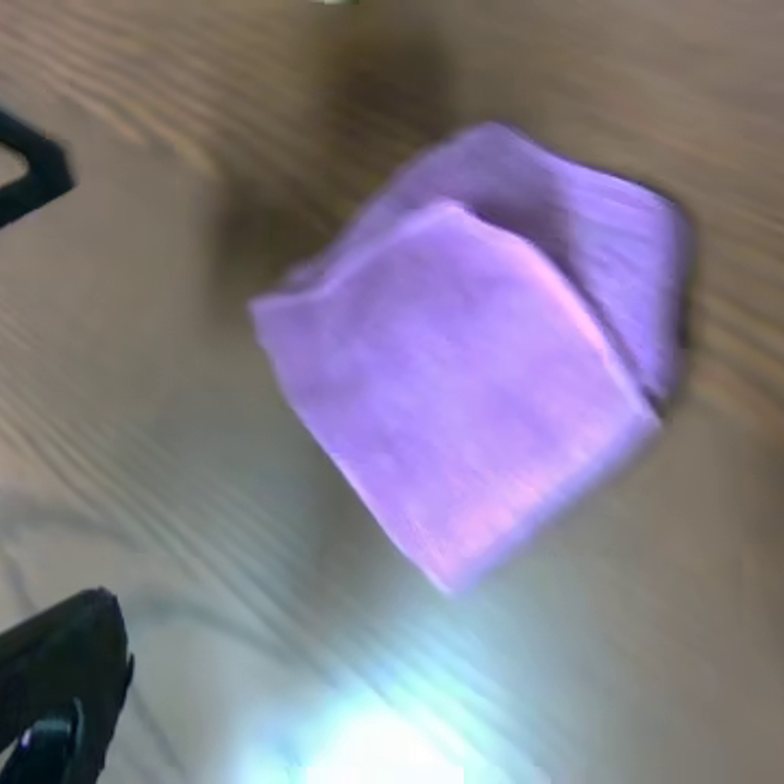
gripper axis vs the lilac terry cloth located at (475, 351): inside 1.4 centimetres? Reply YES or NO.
NO

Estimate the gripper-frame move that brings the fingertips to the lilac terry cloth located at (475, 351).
right: 0.6 centimetres / down: 3.2 centimetres / forward: 19.0 centimetres

